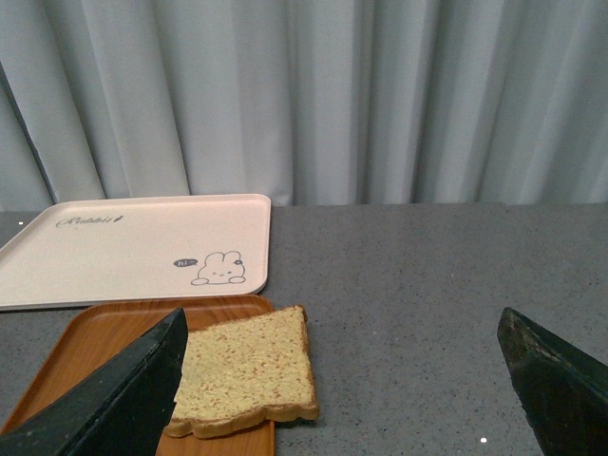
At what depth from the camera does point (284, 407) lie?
0.962ft

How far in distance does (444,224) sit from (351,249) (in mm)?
170

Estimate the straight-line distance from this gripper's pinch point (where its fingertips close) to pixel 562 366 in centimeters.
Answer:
5.1

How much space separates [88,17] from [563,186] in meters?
0.773

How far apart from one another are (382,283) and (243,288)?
17.2 centimetres

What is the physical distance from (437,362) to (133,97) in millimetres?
525

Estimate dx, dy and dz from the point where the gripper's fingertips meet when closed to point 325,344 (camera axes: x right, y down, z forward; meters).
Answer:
(0.013, 0.093, 0.291)

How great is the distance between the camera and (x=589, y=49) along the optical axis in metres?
0.533

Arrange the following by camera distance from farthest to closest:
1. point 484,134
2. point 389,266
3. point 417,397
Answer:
point 484,134 > point 389,266 > point 417,397

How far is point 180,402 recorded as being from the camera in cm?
31.0

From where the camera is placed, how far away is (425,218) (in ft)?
2.025

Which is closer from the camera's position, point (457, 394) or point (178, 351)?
point (178, 351)

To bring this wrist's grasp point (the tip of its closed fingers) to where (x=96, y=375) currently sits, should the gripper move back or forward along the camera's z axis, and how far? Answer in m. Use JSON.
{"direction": "back", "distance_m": 0.028}

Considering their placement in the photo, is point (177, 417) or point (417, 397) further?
point (417, 397)

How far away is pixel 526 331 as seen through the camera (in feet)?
0.287

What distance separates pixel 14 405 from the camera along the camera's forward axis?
0.338m

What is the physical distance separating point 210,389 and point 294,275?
0.200 metres

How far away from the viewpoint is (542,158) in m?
0.613

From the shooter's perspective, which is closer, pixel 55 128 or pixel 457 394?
pixel 457 394

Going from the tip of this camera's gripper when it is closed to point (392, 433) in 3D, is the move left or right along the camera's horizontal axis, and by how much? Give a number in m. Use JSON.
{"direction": "right", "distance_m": 0.065}

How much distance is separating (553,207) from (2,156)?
2.956ft

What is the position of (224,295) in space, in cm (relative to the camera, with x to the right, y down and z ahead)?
(-9.2, 7.3, 43.7)

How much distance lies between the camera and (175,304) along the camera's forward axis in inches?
17.15

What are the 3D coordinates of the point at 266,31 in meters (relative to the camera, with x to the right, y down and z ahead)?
(-0.052, -0.274, 0.514)

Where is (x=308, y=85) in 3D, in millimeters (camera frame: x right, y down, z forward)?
(5, -221, 569)

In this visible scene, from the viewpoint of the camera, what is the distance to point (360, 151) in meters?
0.629

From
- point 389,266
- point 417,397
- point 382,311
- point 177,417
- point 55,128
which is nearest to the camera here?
point 177,417
